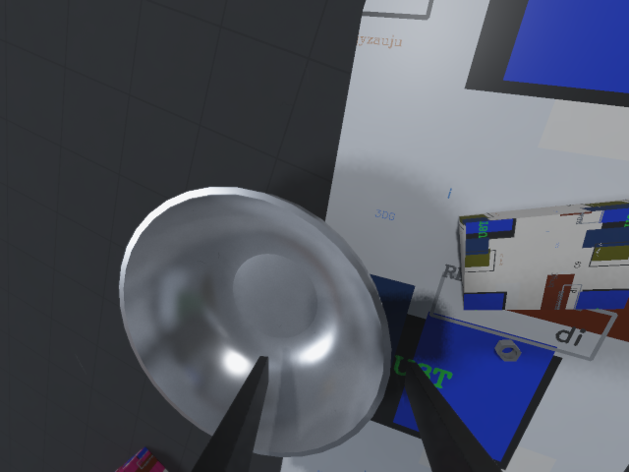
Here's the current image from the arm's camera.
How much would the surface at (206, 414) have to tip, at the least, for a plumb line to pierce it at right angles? 80 degrees.
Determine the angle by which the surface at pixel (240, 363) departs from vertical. 48 degrees.
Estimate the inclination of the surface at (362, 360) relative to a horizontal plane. 55 degrees.
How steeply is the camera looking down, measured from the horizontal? 68 degrees.
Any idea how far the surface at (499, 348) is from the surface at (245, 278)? 15.0 centimetres.
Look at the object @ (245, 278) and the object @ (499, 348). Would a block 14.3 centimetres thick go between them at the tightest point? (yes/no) No.
